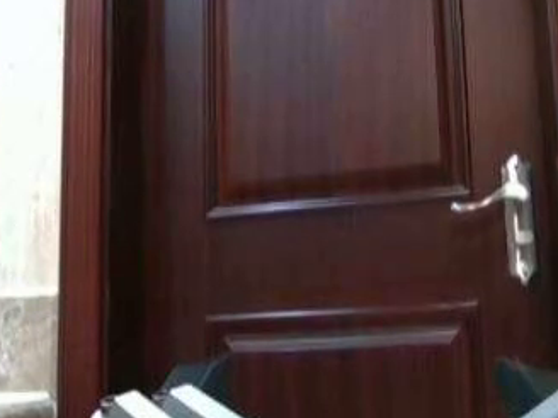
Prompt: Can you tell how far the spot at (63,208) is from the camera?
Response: roughly 907 mm

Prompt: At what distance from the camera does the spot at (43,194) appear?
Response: roughly 965 mm

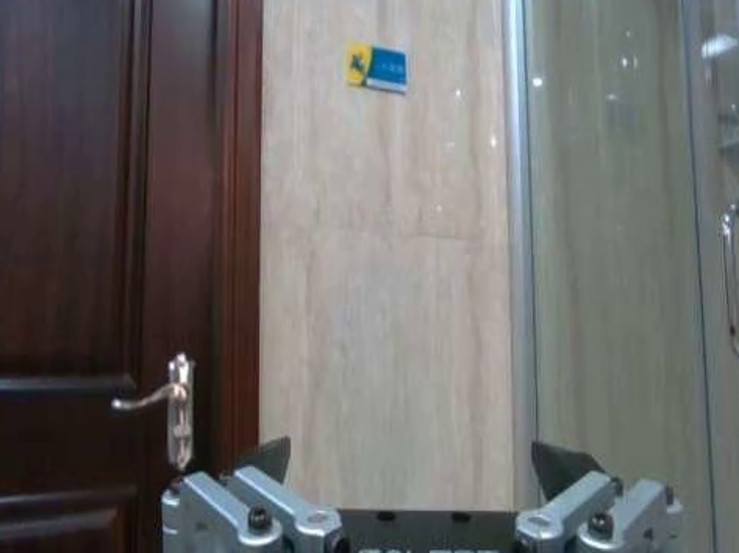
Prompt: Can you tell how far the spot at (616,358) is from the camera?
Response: roughly 831 mm

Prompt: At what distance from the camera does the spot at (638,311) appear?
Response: roughly 792 mm

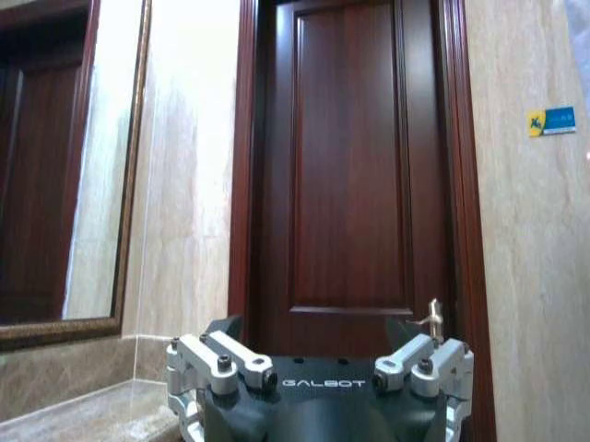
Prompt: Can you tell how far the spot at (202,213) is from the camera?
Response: roughly 1148 mm

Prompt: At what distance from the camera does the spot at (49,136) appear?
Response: roughly 1474 mm

